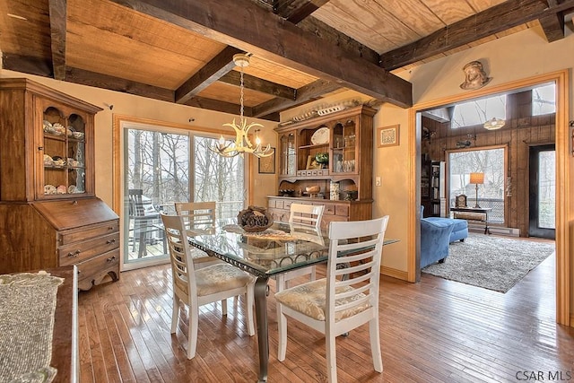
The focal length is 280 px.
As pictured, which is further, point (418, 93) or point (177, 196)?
point (177, 196)

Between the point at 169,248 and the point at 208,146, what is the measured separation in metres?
2.71

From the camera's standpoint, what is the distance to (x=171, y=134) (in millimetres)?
4246

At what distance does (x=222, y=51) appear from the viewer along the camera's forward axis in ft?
9.29

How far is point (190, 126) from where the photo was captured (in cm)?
432

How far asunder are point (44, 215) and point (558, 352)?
14.3 ft

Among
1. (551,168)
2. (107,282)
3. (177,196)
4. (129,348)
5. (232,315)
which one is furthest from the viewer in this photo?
(551,168)

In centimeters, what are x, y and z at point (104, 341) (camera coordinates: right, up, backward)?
(-138, -113, -211)

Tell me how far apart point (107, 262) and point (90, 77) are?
226cm

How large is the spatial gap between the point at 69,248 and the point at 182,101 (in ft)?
7.76

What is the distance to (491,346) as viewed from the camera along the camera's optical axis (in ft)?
6.75

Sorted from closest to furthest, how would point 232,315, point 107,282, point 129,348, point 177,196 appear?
point 129,348, point 232,315, point 107,282, point 177,196

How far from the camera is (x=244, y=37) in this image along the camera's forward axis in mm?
1904

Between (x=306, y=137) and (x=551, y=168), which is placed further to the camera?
(x=551, y=168)

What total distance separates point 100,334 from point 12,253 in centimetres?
132

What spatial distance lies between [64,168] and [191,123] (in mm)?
1784

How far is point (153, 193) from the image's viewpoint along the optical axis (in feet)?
13.5

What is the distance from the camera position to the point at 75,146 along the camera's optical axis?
329 cm

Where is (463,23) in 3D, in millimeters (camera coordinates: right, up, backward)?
(1509, 1436, -2396)

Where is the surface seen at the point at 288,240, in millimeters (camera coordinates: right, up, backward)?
(11, -390, -2211)

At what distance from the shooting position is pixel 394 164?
3.65 meters

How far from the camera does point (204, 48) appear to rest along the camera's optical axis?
2814 millimetres
